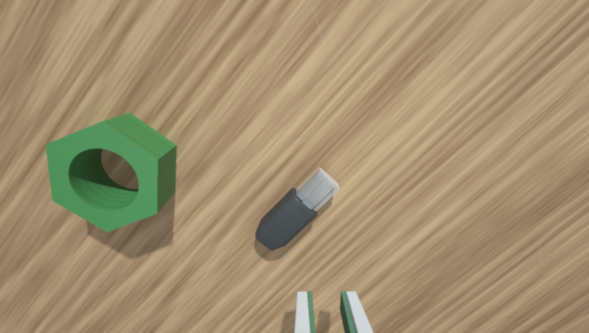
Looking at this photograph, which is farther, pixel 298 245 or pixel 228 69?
pixel 298 245

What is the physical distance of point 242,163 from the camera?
13.0 cm

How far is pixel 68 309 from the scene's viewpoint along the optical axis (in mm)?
153

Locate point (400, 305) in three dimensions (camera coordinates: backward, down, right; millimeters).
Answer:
(-160, 76, 58)

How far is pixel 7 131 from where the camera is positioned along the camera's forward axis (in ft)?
0.399

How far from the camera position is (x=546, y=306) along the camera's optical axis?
0.163 meters

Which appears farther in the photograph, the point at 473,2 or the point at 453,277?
the point at 453,277

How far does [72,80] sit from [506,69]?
17.4 centimetres

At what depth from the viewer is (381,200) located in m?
0.138

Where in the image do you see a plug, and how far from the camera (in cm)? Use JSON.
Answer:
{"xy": [295, 210], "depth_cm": 12.5}

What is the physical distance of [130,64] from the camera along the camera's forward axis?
114 mm

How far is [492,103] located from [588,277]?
0.118 metres

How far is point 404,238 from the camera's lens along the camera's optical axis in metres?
0.145

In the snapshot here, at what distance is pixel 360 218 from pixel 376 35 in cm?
8.1

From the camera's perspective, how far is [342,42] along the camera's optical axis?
0.114 metres

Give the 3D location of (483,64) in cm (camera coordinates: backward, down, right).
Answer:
(-11.9, -4.1, 7.6)

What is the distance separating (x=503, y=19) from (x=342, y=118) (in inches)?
2.82

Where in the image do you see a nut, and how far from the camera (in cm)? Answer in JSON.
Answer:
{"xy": [94, 186], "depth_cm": 12.0}
